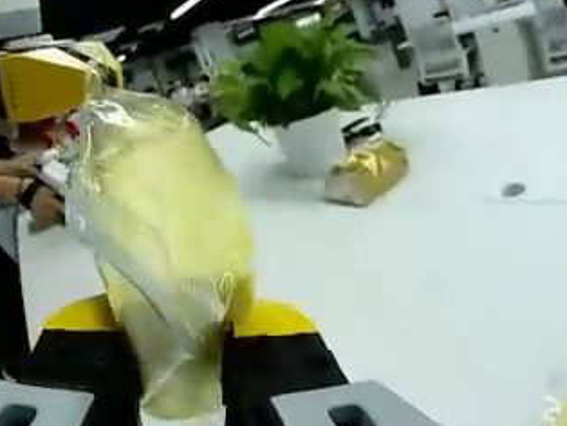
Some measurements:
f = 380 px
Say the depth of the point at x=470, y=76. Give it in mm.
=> 2827 millimeters
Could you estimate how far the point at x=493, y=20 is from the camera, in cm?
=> 240.8 centimeters
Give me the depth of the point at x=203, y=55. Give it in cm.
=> 500.8 centimeters
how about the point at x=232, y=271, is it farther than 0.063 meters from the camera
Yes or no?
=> yes
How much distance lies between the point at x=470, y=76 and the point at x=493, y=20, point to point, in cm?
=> 53.3 centimeters
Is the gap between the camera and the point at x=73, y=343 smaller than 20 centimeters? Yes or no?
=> yes
